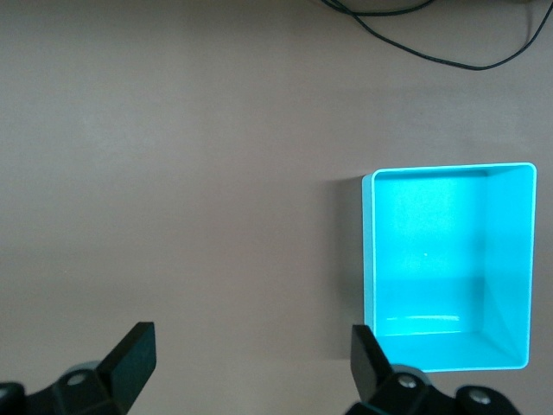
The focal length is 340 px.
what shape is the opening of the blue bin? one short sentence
The opening is rectangular with slightly rounded corners.
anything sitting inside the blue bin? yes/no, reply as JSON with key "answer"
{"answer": "no"}
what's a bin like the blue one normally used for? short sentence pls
It's normally used for holding or sorting small items.
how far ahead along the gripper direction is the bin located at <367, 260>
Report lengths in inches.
15.8 in
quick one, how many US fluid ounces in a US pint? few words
16 fluid ounces
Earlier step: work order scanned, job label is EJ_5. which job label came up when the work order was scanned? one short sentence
The job label was EJ_5.
